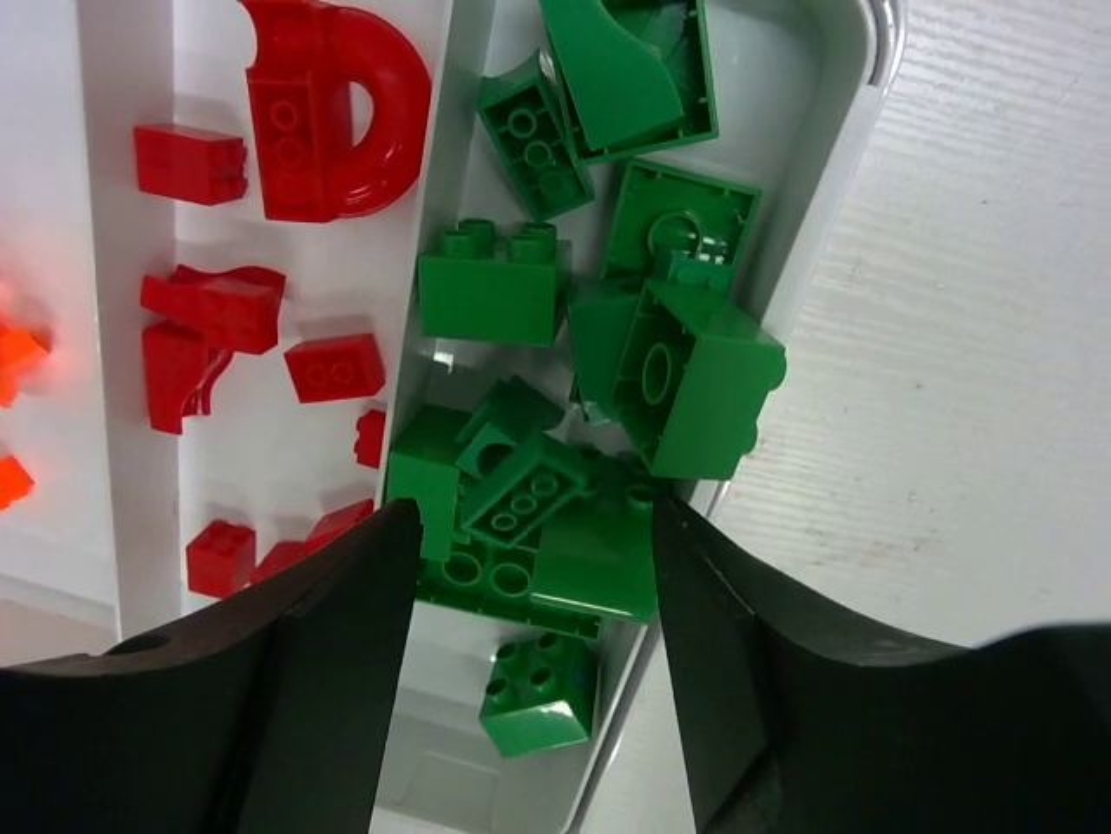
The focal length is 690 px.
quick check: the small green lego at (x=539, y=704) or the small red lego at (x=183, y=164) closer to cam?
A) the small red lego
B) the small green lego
A
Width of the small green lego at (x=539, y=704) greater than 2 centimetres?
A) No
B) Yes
B
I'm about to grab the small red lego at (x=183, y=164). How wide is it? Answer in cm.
1.8 centimetres
